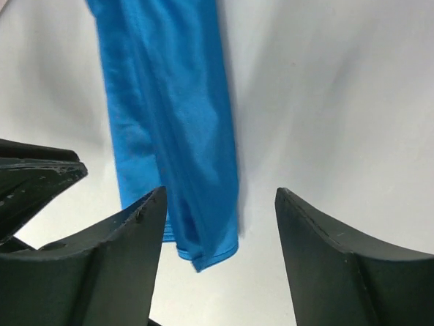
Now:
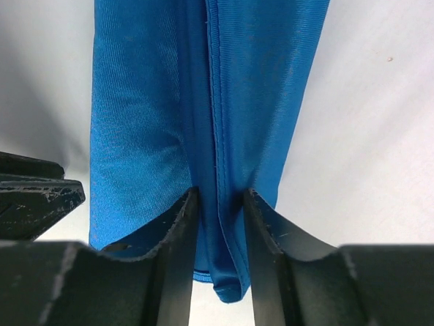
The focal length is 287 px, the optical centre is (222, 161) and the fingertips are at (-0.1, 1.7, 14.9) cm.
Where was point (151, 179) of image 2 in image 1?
[149, 175]
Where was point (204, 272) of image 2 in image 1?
[184, 250]
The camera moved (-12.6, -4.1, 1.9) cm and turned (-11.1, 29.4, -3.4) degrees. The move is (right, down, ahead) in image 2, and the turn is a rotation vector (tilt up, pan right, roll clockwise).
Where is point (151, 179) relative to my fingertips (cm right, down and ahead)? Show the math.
In image 1: (149, 175)
Lens distortion: small
Without the rotation = (149, 175) rotated by (11.1, -29.4, 3.4) degrees = (-54, 101)
Disparity in x = -54 − 151 = -205 px
Pixels from centre = -54 − 222 = -276 px
Depth = (focal length × move right − pixels from centre × move ahead) / disparity = (287 × (-12.6) − (-276) × 1.9) / (-205) = (-3616.2 − (-524.4)) / (-205) = -3091.8 / (-205) = 15.1 cm
Right of the camera = (x − centre x) × depth / focal length = (151 − 222) × 15.1 / 287 = -3.7 cm
Down from the camera = (y − centre y) × depth / focal length = (179 − 161) × 15.1 / 287 = 0.9 cm
Offset = (right, down, depth) − fingertips = (-3.7, 0.9, 15.1) − (-0.1, 1.7, 14.9) = (-3.6, -0.8, 0.2) cm
If I closed now, would that point be between the fingertips? maybe
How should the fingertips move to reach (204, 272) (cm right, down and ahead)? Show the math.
In image 1: (184, 250)
Lens distortion: small
Without the rotation = (184, 250) rotated by (11.1, -29.4, 3.4) degrees = (7, 196)
Disparity in x = 7 − 204 = -197 px
Pixels from centre = 7 − 222 = -215 px
Depth = (focal length × move right − pixels from centre × move ahead) / disparity = (287 × (-12.6) − (-215) × 1.9) / (-197) = (-3616.2 − (-408.5)) / (-197) = -3207.7 / (-197) = 16.3 cm
Right of the camera = (x − centre x) × depth / focal length = (204 − 222) × 16.3 / 287 = -1.0 cm
Down from the camera = (y − centre y) × depth / focal length = (272 − 161) × 16.3 / 287 = 6.3 cm
Offset = (right, down, depth) − fingertips = (-1.0, 6.3, 16.3) − (-0.1, 1.7, 14.9) = (-0.9, 4.6, 1.4) cm
If I closed now, would that point be between the fingertips? no
